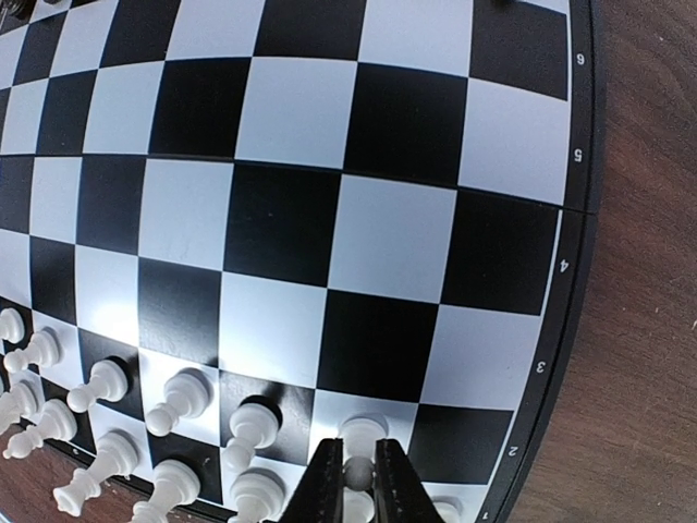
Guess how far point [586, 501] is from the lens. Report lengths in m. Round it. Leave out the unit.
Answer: 0.12
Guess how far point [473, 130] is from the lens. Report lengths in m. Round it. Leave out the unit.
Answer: 0.09
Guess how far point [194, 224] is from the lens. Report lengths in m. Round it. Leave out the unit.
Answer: 0.10
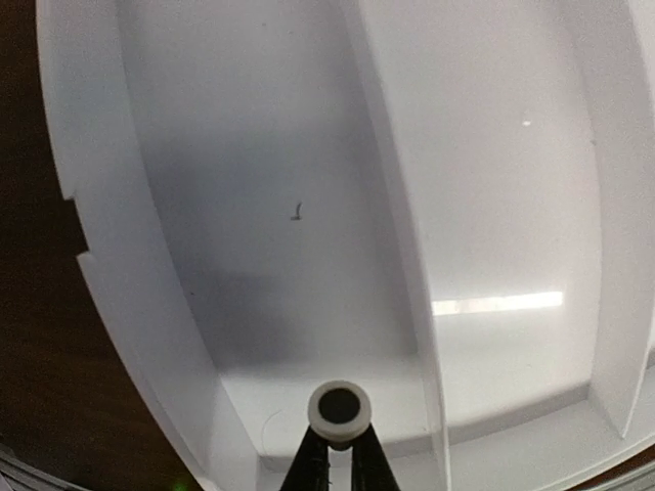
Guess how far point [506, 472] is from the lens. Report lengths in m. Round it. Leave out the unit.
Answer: 0.11
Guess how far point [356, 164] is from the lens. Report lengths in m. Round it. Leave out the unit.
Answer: 0.10
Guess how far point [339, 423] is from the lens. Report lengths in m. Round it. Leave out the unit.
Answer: 0.08
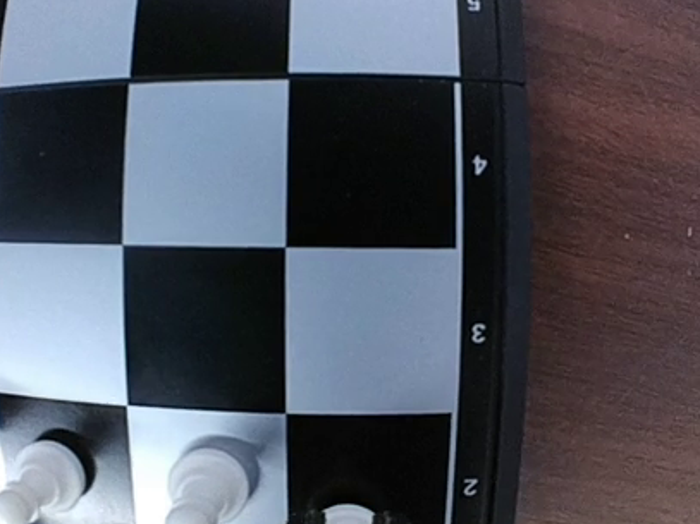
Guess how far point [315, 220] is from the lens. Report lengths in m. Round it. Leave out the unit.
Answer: 0.11
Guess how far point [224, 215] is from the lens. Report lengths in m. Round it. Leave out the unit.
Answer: 0.11
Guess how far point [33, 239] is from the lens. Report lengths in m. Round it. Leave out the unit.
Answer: 0.11
